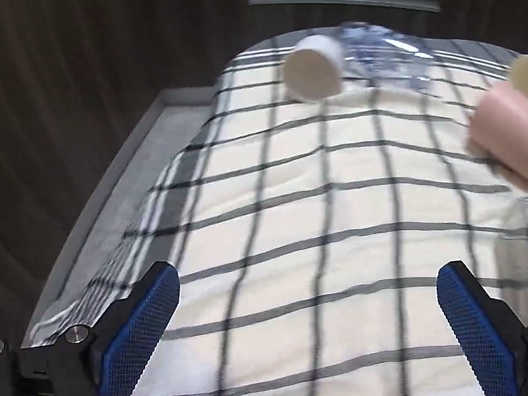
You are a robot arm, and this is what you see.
Prompt: What is the camera-frame offset (left/right, up/down, forward/back) of the pink tumbler at (507, 125) relative to the white cup at (313, 66)?
Response: Right 18.2 cm; down 7.1 cm; back 7.9 cm

Prompt: Is the white cup too broad to fit between fingers with a 10 cm opening?
Response: No

